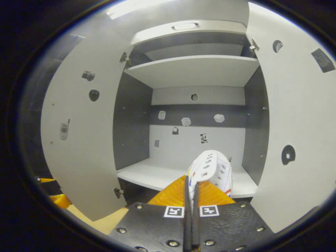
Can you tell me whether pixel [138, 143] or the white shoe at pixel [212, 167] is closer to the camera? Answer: The white shoe at pixel [212, 167].
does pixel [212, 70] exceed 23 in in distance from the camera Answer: No.
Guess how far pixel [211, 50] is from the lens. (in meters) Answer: 0.391 m.
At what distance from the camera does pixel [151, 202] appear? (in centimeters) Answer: 7.7 cm.
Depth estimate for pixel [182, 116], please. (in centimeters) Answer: 57.6 cm.
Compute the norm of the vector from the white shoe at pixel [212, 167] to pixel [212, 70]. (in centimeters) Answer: 39.4 cm.
